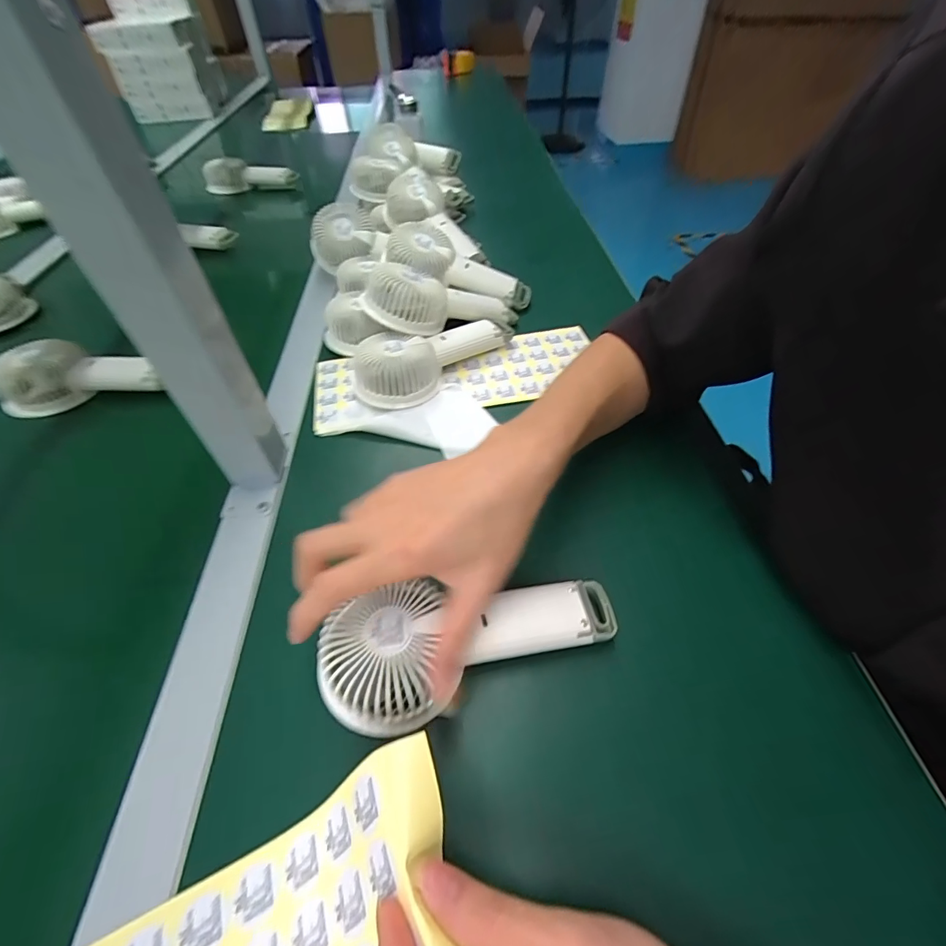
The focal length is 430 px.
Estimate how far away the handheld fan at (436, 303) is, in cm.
48.8
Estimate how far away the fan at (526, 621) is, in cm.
26.6
